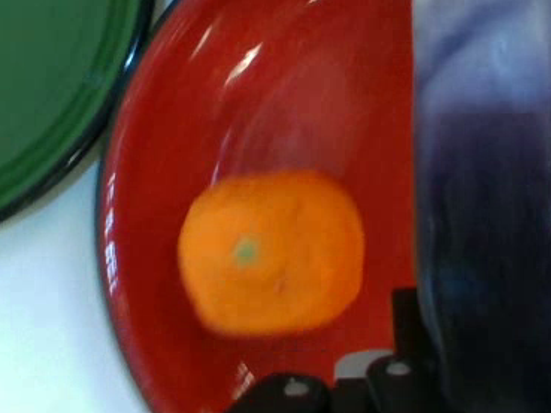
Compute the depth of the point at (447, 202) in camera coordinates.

14.9 cm

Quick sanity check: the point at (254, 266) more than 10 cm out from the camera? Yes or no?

yes

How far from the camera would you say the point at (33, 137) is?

36.3 cm

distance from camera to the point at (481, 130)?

14.7 cm

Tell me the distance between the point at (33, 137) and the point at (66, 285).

6.0 cm

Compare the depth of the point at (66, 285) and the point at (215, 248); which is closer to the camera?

the point at (215, 248)

